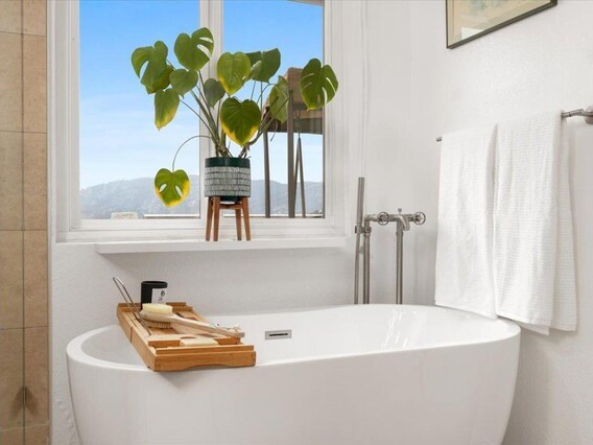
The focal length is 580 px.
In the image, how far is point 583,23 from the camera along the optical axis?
6.07 ft

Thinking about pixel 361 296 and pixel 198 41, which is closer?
pixel 198 41

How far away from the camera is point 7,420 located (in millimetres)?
1005

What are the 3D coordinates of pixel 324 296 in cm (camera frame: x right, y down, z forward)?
(12, 33, 256)

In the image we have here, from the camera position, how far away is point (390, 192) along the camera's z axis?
2.70 m

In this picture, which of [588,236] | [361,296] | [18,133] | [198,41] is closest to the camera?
[18,133]

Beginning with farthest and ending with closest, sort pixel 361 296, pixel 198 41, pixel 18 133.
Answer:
pixel 361 296, pixel 198 41, pixel 18 133

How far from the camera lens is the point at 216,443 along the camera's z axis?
1.45 metres

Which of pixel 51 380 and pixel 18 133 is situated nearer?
pixel 18 133

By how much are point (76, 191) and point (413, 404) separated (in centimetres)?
149

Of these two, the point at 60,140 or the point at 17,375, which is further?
the point at 60,140

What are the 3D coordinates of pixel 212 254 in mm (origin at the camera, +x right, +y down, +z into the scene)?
(-342, 130, 2366)

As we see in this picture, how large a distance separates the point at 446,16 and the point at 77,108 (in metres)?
1.59

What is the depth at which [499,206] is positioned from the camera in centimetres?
203

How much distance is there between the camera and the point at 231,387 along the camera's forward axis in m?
1.45

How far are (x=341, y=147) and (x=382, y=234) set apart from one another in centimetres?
44

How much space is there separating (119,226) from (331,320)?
933mm

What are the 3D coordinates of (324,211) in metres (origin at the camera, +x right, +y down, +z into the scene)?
(0.13, -0.05, 2.70)

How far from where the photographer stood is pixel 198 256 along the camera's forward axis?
234 cm

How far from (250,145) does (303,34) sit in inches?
25.8

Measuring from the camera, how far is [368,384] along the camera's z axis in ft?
5.18

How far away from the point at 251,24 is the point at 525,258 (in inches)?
60.5

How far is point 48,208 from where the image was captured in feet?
6.79
